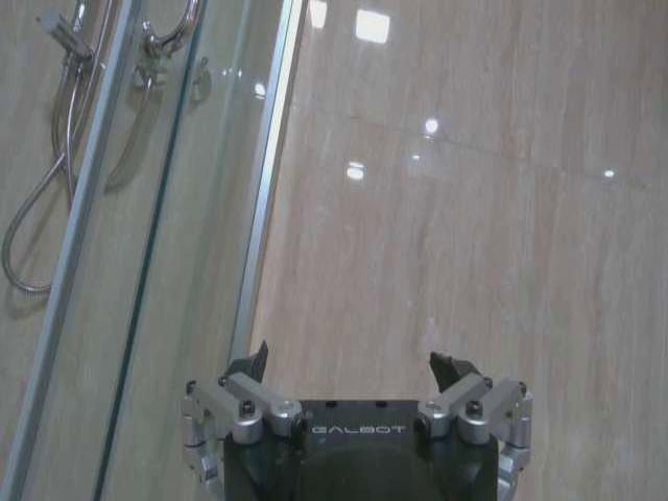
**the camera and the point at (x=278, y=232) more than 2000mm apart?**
No

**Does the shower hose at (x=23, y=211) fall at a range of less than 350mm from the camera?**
No

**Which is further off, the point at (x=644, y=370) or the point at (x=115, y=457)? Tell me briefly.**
That would be the point at (x=644, y=370).

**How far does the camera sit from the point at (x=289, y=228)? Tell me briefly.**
Its depth is about 738mm.

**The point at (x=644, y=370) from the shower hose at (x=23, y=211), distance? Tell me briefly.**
Roughly 1283mm.

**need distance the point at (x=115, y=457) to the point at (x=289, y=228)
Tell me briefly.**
Best guess: 469mm.

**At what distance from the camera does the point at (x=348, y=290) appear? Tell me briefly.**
Estimated at 717mm.

